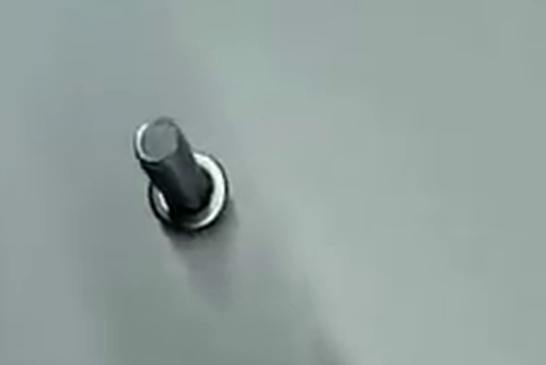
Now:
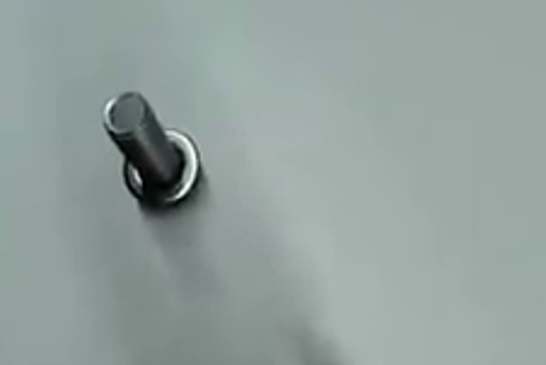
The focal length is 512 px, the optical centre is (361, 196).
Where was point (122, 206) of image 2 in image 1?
[144, 229]
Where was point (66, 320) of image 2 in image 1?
[84, 341]
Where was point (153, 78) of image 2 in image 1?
[170, 95]
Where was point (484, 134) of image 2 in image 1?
[505, 155]
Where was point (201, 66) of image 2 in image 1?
[220, 82]
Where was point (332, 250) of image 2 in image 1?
[355, 273]
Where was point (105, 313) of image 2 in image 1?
[124, 334]
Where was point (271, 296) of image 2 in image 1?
[295, 319]
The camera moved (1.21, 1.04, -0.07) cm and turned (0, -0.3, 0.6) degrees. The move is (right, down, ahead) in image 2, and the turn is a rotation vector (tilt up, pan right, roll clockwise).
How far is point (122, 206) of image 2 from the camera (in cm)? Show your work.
In image 1: (144, 229)
Lens distortion: too large to triangulate
Estimated depth: about 22.6 cm
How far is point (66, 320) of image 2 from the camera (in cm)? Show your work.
In image 1: (84, 341)
Lens distortion: too large to triangulate
Estimated depth: about 20.5 cm
